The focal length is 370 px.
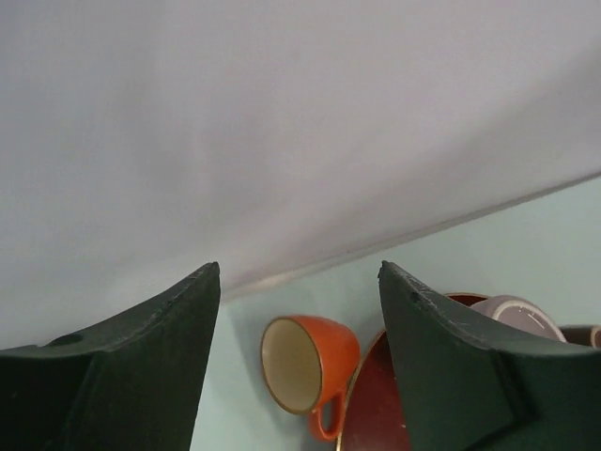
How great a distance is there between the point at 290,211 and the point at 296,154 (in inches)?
2.22

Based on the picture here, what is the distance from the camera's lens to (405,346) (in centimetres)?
11.2

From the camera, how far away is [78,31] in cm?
9.6

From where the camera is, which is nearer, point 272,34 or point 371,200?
point 272,34

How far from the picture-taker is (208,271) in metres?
0.138

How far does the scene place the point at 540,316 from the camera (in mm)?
272

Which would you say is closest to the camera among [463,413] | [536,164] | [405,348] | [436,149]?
[463,413]

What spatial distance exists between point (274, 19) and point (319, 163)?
0.091 metres

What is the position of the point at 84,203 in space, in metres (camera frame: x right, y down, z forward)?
(-0.091, -0.010, 0.152)

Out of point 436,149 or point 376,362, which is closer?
point 436,149

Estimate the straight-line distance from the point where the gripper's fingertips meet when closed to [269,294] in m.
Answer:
0.162

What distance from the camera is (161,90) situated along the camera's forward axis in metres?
0.121

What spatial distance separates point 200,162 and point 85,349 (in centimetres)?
10.5

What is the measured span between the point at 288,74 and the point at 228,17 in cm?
3.3

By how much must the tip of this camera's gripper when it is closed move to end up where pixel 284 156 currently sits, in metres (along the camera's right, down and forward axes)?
(-0.008, -0.053, 0.031)

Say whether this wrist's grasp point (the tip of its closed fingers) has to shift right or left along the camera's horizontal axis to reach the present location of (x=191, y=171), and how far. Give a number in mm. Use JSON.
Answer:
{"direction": "left", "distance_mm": 48}

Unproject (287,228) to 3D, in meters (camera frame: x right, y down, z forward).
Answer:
(-0.011, 0.000, 0.252)

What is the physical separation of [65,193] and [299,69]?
103mm

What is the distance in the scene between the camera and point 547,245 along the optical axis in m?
0.457

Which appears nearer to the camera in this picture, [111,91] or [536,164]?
[111,91]

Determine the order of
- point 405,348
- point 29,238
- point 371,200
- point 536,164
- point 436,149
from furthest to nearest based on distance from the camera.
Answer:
point 536,164 → point 371,200 → point 436,149 → point 29,238 → point 405,348

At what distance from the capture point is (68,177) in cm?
13.6

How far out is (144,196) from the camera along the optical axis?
0.164 metres

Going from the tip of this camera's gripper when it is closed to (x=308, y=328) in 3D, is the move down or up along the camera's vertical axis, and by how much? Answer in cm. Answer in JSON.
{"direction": "down", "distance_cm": 4.8}

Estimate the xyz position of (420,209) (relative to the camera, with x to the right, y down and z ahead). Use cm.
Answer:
(10.8, -1.8, 33.9)

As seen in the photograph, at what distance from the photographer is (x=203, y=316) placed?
0.413ft

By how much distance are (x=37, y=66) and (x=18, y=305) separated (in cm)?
15.5
